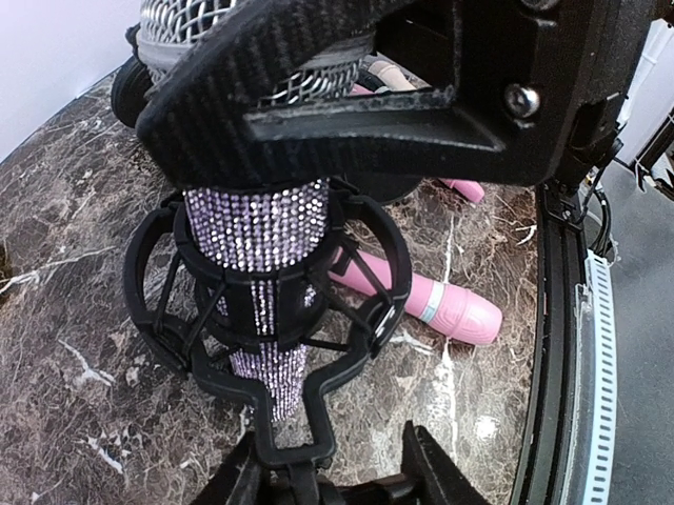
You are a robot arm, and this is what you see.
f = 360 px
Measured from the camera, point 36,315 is 25.8 centimetres away.
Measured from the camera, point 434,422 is 26.5 centimetres away.
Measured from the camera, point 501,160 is 6.1 centimetres away.
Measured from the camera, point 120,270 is 30.0 centimetres away.
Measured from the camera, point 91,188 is 34.7 centimetres away.
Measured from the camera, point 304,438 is 24.7 centimetres away.
